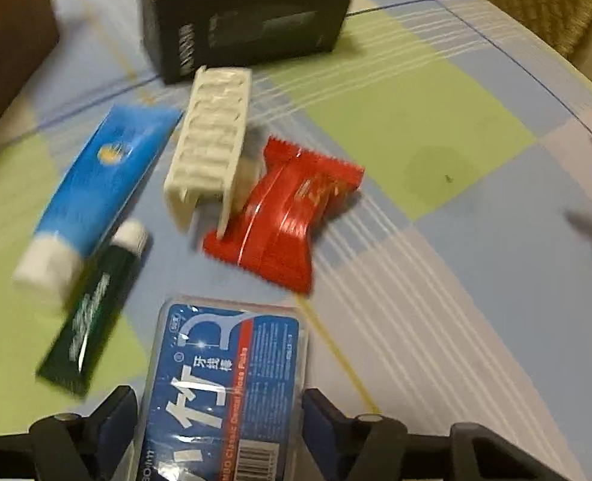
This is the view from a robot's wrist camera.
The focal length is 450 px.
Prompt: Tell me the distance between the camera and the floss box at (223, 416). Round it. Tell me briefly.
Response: About 13 cm from the camera.

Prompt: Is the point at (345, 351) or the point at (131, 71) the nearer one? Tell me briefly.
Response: the point at (345, 351)

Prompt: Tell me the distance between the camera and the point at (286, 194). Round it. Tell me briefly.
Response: Around 20 cm.

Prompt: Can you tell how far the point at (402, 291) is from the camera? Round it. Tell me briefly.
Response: Looks like 21 cm.

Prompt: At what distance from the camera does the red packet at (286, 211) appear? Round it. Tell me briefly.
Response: Approximately 19 cm.

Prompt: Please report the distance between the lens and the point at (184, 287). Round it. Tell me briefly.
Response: Roughly 20 cm from the viewpoint.

